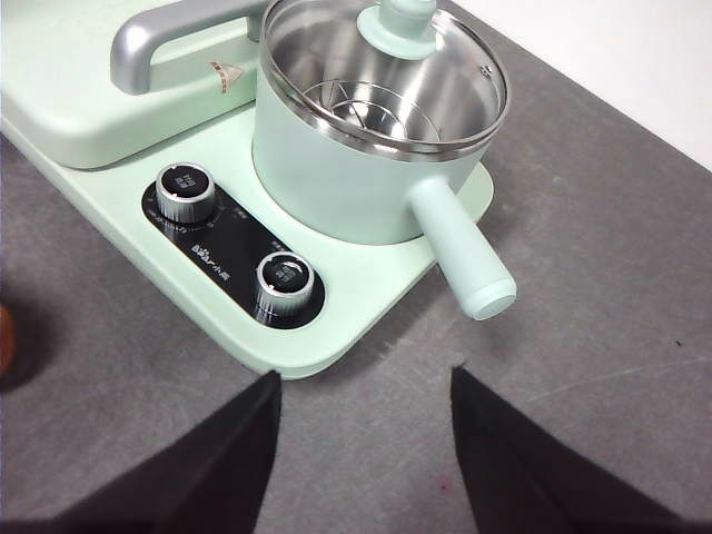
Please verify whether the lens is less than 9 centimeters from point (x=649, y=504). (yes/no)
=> yes
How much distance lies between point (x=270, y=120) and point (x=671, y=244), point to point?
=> around 43 centimeters
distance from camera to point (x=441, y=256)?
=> around 28 centimeters
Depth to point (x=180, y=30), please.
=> around 30 centimeters
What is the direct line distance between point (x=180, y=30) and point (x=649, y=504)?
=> around 33 centimeters
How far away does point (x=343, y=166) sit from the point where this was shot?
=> around 28 centimeters
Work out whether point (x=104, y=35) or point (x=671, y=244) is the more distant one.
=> point (x=671, y=244)
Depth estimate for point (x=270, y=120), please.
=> around 30 centimeters
